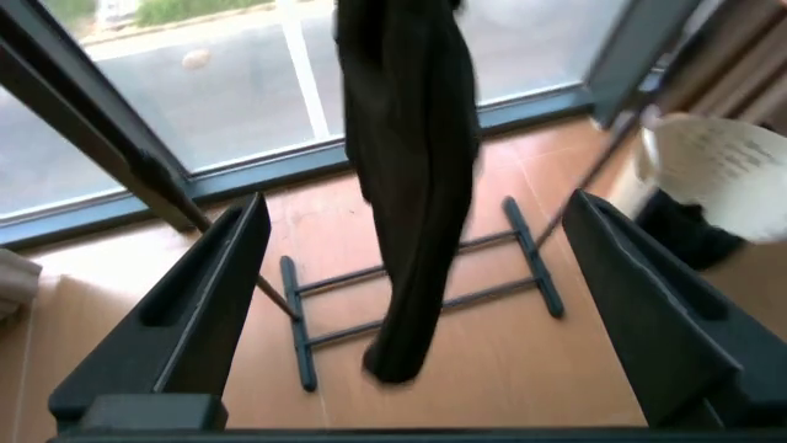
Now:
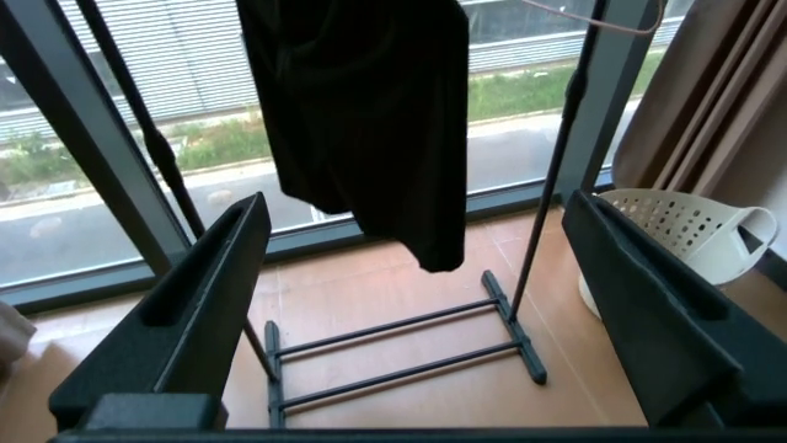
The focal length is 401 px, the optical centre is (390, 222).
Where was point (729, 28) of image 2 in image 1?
out of view
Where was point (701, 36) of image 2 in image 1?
out of view
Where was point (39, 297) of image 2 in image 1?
[36, 233]
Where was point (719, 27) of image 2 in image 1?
out of view
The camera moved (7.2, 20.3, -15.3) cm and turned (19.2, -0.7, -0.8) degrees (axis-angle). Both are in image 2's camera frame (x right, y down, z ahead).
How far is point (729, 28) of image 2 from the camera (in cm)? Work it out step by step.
Match in image 1: out of view, so can't triangulate
Estimated depth: about 109.3 cm
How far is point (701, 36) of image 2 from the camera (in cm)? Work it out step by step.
Match in image 1: out of view, so can't triangulate
Estimated depth: about 114.1 cm
